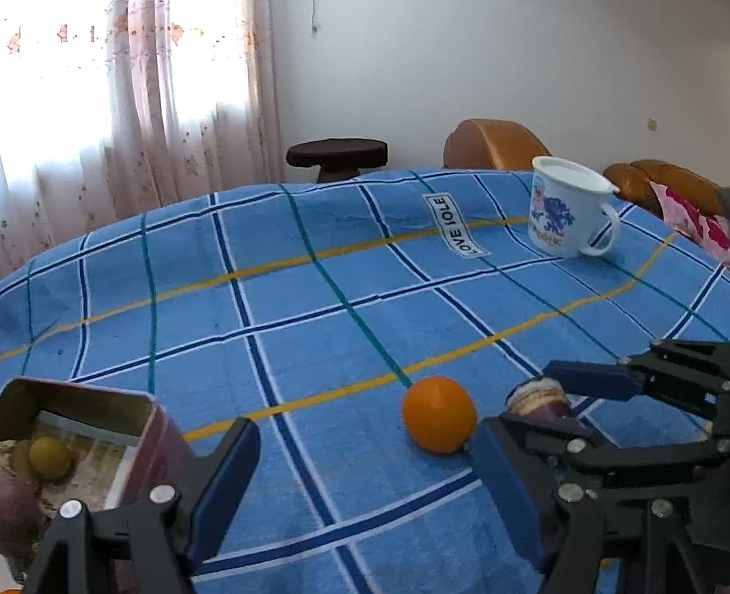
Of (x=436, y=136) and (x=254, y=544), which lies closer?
(x=254, y=544)

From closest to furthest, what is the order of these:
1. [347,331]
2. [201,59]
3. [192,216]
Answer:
[347,331], [192,216], [201,59]

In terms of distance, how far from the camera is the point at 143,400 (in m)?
0.134

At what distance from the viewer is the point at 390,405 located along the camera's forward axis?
0.187 m

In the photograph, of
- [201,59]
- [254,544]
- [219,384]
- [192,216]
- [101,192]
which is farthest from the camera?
[201,59]

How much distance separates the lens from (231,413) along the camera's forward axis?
0.181 meters

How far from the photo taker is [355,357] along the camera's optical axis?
8.65 inches

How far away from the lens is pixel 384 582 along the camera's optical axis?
106mm

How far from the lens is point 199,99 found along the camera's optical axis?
54.43 inches

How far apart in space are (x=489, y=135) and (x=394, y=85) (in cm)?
118.5

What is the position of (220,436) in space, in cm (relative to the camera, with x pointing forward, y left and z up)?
(16.8, 8.0, -7.5)

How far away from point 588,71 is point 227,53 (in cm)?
235.8

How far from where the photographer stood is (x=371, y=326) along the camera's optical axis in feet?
0.811

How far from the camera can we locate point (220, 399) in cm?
18.9

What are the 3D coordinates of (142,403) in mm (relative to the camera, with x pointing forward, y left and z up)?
(136, 107, -48)

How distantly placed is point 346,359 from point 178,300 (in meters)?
0.165

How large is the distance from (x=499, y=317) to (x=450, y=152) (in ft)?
5.825

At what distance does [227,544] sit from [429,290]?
233 millimetres

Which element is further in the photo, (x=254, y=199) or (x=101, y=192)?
(x=101, y=192)

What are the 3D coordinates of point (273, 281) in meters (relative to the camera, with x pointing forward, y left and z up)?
(0.296, 0.079, 0.014)

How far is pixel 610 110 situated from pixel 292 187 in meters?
2.722

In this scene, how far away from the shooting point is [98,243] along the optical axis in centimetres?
27.8
